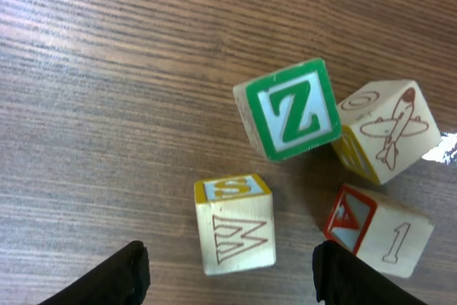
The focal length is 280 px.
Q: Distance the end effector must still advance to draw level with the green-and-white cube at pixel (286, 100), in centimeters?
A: Around 2.7 cm
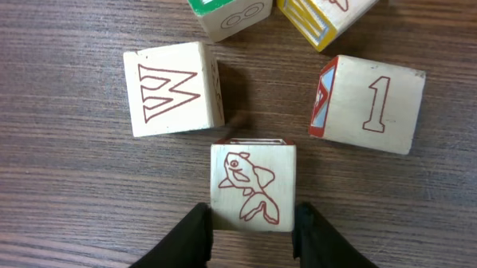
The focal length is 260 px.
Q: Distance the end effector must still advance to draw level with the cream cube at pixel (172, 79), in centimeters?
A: Around 1.6 cm
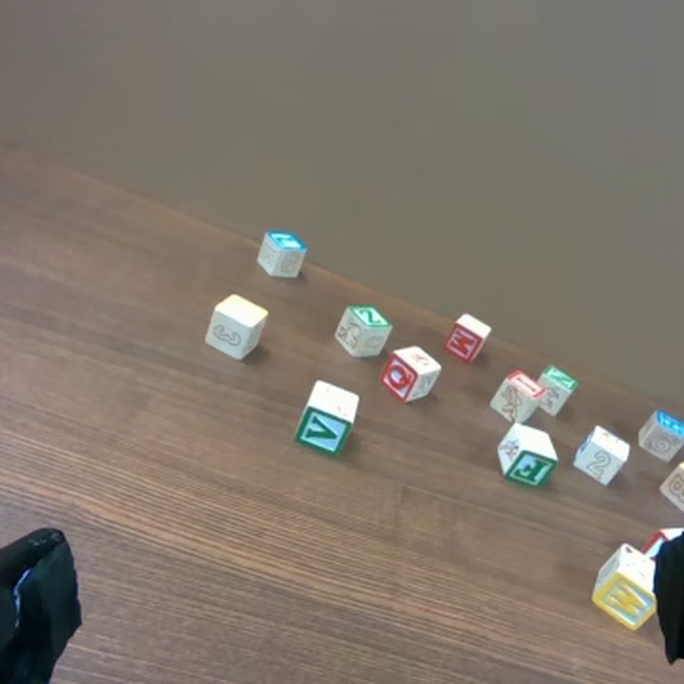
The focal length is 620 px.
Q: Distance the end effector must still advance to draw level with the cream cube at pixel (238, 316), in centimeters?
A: Around 32.0 cm
